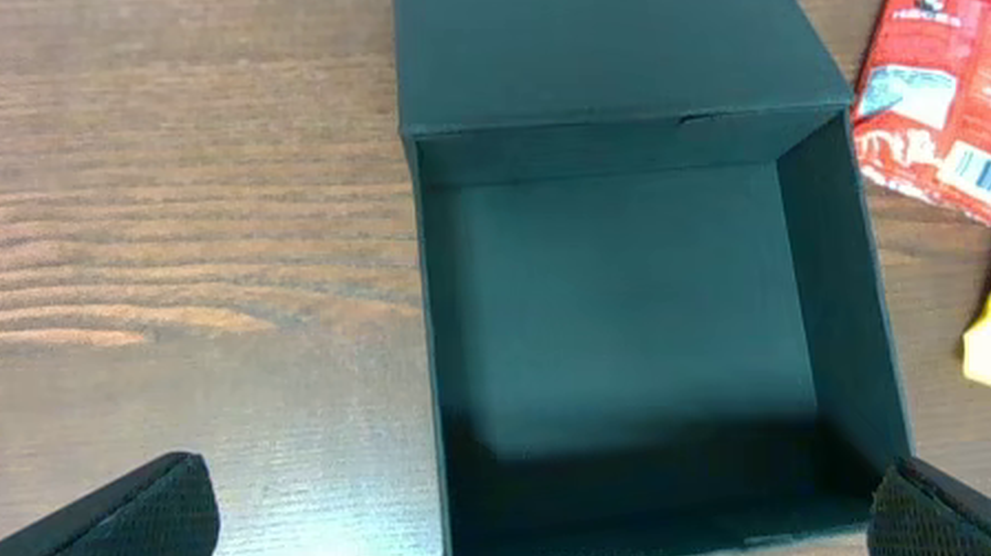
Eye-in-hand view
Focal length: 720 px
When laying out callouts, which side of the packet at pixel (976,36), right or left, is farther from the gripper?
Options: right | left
right
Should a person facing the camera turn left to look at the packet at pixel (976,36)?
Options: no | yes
yes
